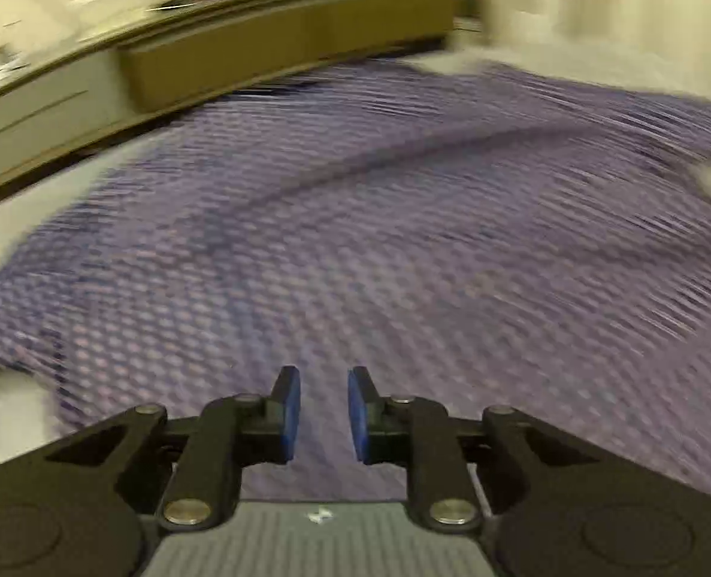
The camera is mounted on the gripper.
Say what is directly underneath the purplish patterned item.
A pale, light-coloured surface
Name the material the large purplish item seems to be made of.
Woven or knitted fabric
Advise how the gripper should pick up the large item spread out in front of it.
Pinch a raised fold and lift gently
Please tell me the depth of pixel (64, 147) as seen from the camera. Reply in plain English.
From the lens, pixel (64, 147) is about 110.8 centimeters away.
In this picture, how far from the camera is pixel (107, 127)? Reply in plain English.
The depth at pixel (107, 127) is 113.8 centimeters.
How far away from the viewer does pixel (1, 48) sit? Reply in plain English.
From the look of it, pixel (1, 48) is 94.3 centimeters from the camera.
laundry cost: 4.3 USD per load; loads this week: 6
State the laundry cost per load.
4.3 USD
